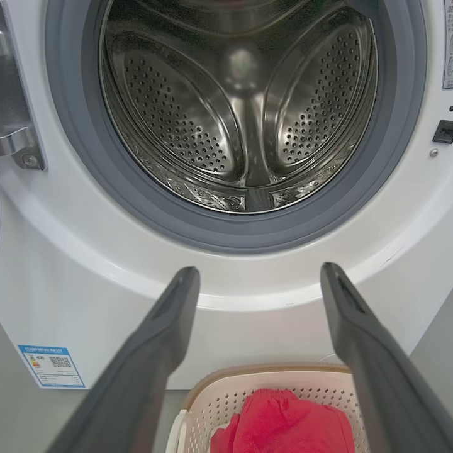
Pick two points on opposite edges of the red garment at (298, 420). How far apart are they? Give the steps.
True span ~ 14.2 cm
Edge pixels: (230, 420), (348, 420)
Apparent span = 348 - 230 = 118 px
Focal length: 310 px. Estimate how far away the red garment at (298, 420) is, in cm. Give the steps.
Distance = focal length * true span / apparent span = 310 * 14.2 / 118 = 37.3 cm
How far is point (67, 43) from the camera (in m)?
0.221
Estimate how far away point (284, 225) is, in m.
0.348
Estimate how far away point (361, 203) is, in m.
0.328
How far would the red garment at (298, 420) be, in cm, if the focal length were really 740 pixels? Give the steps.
Distance = focal length * true span / apparent span = 740 * 14.2 / 118 = 89.1 cm
